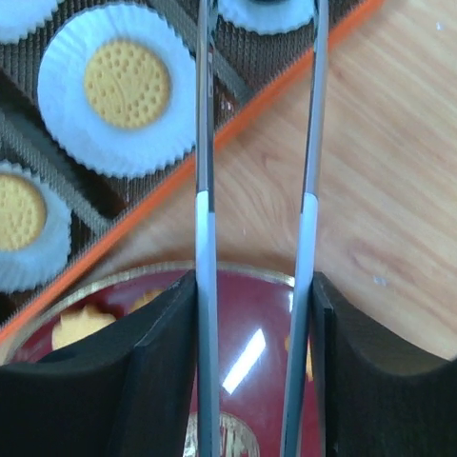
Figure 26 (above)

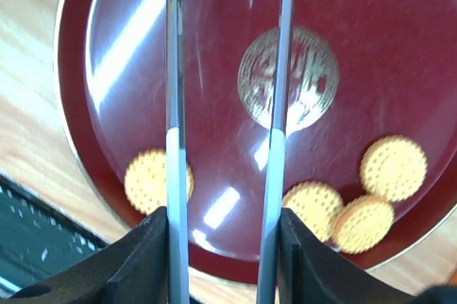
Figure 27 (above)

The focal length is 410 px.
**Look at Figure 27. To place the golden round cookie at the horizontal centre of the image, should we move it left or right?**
left

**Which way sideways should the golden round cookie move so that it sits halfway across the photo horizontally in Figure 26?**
right

